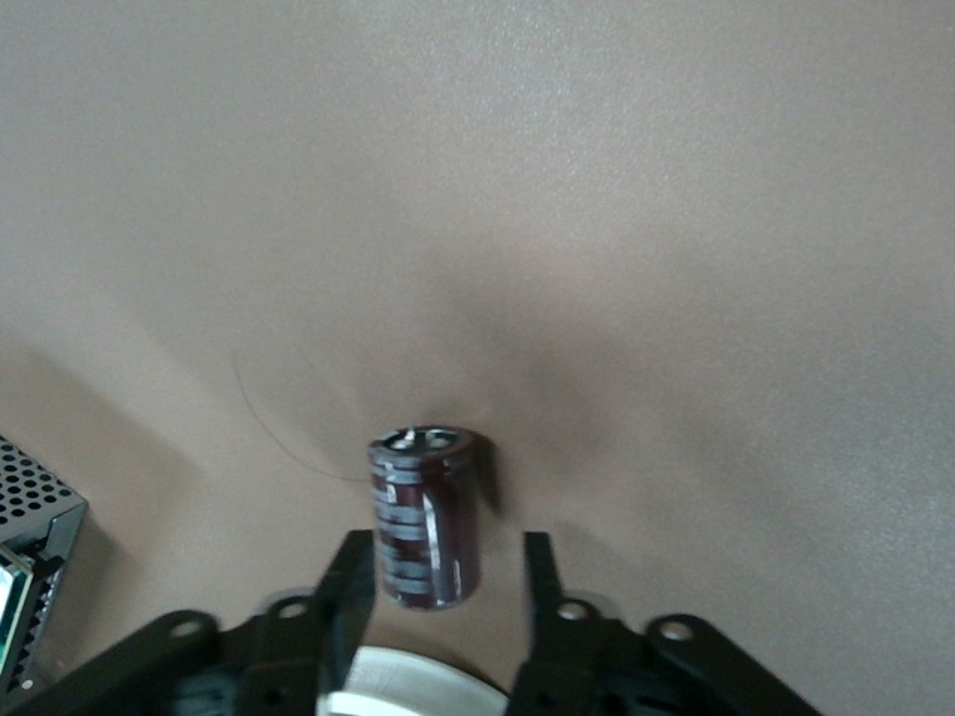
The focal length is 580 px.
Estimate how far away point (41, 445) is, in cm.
22.1
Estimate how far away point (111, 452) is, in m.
0.212
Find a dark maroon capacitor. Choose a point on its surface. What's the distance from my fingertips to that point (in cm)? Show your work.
Where the fingertips would meet: at (446, 583), depth ≈ 16.4 cm
Dark maroon capacitor: at (426, 515), depth ≈ 14.1 cm
Ahead = object depth - fingertip depth = 14.1 - 16.4 = -2.3 cm
Right of the fingertips ≈ -0.3 cm
Down from the fingertips ≈ -2.5 cm
Total distance = √(ahead² + right² + down²) = √((-2.3)² + (-0.3)² + (-2.5)²) = 3.4 cm
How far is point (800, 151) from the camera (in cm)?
13.5
